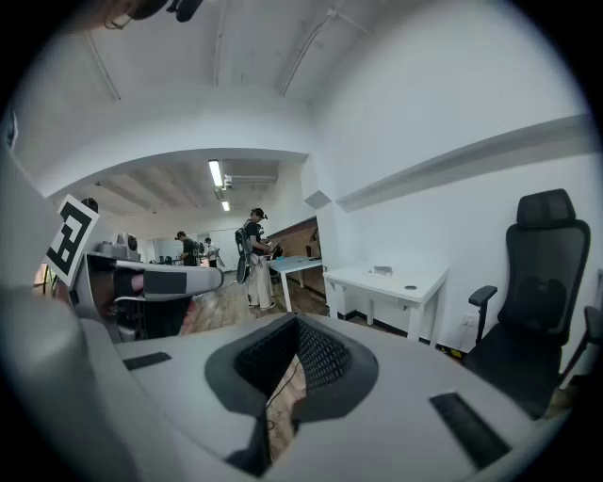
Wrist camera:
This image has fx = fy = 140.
Estimate the camera's range to the white table @ (x=378, y=282). [m] 0.80 m
Estimate the camera's range to the surface at (x=287, y=232). [m] 3.58 m
Estimate the camera's range to the surface at (x=198, y=218). [m] 5.36 m
Estimate the camera's range to the surface at (x=293, y=292). [m] 2.90 m
Estimate the camera's range to the surface at (x=215, y=162). [m] 2.35 m
Estimate the camera's range to the surface at (x=316, y=232). [m] 2.24 m
